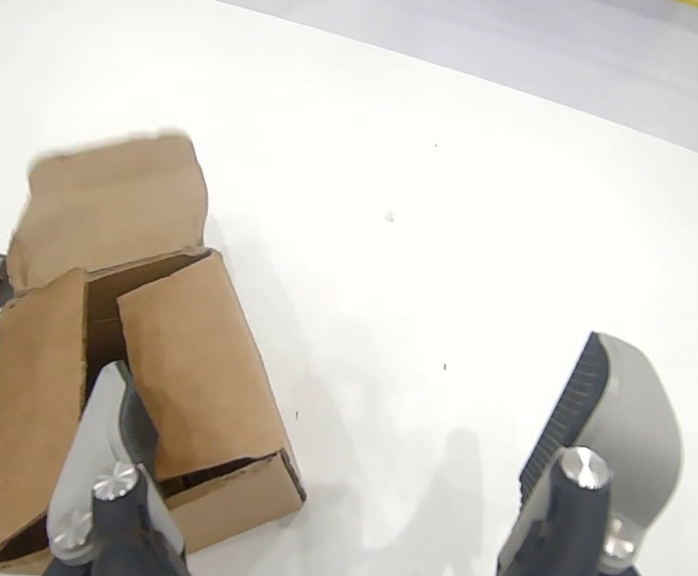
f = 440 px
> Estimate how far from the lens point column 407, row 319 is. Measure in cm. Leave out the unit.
23.3
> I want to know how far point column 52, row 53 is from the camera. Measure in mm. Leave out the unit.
391
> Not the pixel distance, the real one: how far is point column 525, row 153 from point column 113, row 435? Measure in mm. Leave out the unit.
321
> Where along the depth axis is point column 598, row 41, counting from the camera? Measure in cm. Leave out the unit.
181.7
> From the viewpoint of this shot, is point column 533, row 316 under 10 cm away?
No
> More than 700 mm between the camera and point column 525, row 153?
No
